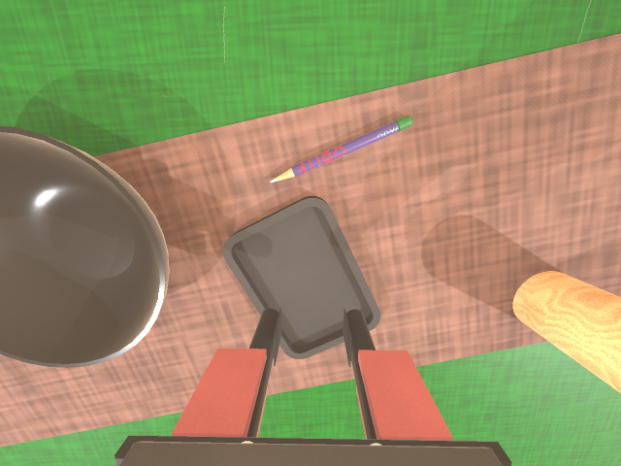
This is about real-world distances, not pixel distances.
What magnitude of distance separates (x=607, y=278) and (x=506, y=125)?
16.3 centimetres

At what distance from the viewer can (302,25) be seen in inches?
6.01

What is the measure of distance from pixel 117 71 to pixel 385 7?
0.174m

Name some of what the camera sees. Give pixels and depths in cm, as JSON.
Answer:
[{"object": "tray", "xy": [302, 275], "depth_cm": 19.3}, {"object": "bowl", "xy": [73, 255], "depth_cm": 18.4}, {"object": "pen", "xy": [346, 148], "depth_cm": 16.4}, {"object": "cylinder", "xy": [574, 320], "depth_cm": 16.2}]

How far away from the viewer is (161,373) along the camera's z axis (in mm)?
219

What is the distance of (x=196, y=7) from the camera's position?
0.149 meters

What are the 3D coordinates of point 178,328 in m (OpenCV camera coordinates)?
(-0.113, 0.081, 0.207)

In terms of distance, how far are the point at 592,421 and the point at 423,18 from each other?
40.4cm

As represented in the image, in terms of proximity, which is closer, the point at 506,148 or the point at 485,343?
the point at 506,148

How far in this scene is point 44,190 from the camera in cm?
16.7

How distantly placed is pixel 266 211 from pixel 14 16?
189mm

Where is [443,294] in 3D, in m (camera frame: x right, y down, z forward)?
(0.112, 0.052, 0.205)

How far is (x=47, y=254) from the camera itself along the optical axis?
0.182m

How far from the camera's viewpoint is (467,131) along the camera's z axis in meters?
0.170

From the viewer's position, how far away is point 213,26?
0.498 feet

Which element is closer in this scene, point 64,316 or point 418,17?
point 418,17

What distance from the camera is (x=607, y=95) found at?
16.6 centimetres

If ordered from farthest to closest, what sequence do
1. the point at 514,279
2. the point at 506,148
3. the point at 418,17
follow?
the point at 514,279 → the point at 506,148 → the point at 418,17
